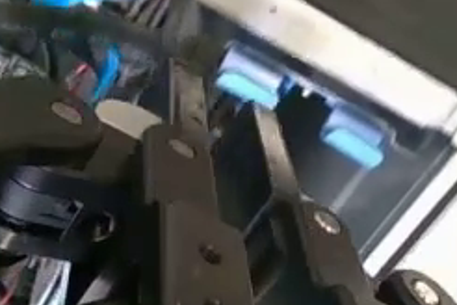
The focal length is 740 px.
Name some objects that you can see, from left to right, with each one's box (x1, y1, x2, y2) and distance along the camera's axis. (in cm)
blue plastic clip: [215, 46, 286, 110]; 18.0 cm
blue plastic clip: [321, 108, 392, 169]; 18.6 cm

